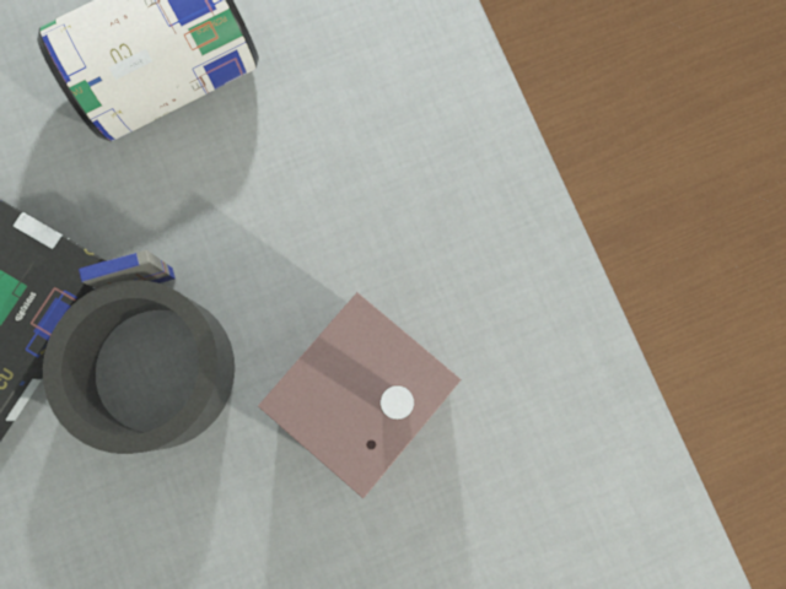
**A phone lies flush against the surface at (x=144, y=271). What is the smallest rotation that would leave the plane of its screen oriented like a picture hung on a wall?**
0 deg

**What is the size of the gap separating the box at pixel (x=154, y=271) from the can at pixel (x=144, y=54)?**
8.0 cm

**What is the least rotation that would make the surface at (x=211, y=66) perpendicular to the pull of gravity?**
71 deg

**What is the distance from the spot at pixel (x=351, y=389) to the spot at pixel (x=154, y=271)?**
14.7 cm

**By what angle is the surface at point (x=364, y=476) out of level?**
0 deg

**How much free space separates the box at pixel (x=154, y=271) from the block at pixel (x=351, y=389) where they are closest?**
10.3 cm

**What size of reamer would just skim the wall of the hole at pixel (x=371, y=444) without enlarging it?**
0.5 cm

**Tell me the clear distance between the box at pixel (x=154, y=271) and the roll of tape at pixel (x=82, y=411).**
0.5 cm

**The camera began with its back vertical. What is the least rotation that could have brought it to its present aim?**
81 deg

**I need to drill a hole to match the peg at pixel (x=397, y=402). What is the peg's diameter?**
1.4 cm

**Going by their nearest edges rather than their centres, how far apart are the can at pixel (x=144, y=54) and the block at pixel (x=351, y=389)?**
16.3 cm

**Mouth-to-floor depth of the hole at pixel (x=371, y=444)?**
0.4 cm

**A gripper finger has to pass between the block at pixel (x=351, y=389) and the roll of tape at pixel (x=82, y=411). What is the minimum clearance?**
3.1 cm

